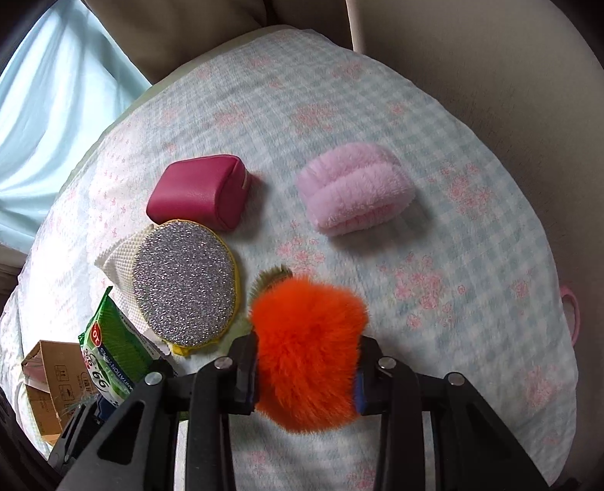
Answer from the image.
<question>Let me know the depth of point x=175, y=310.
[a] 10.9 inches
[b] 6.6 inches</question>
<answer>b</answer>
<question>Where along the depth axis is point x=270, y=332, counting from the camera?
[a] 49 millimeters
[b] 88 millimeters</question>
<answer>b</answer>
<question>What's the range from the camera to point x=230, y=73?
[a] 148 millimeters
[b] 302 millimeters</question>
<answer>b</answer>
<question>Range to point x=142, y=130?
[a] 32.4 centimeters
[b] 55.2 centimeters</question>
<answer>a</answer>
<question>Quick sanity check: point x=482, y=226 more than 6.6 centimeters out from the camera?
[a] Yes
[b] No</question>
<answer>a</answer>
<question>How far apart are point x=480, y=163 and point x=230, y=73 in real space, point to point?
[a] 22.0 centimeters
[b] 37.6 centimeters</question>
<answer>b</answer>
